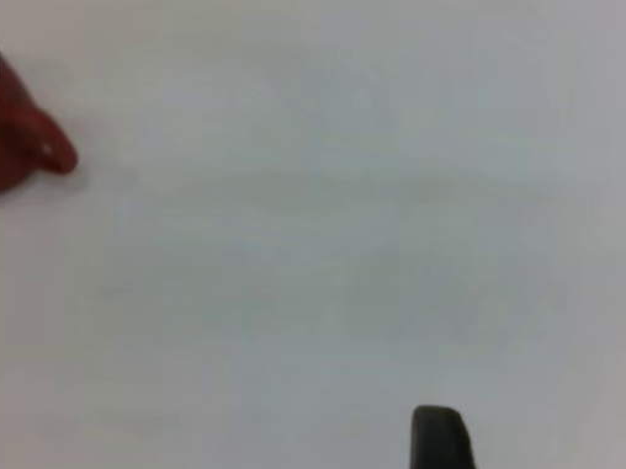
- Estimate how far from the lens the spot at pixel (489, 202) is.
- Estimated at 0.543 metres.
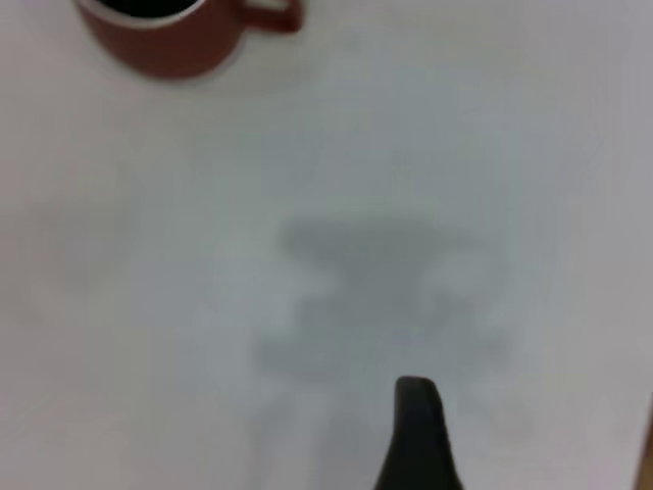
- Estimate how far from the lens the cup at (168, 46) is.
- Estimated at 0.344 metres.
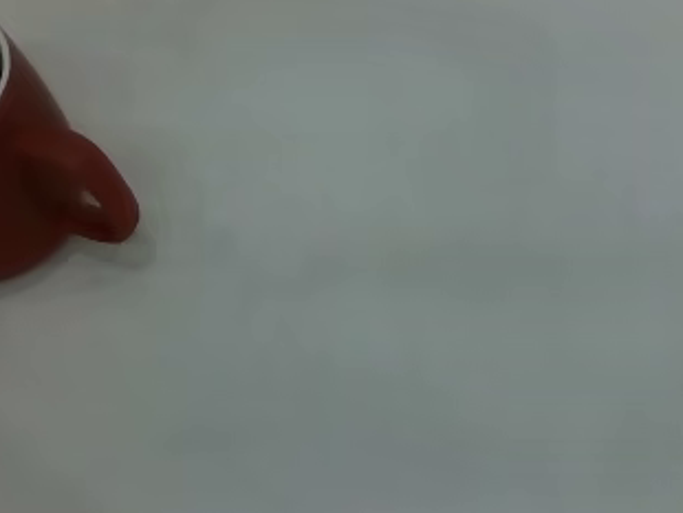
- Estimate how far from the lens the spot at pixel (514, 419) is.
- Estimated at 0.511 metres.
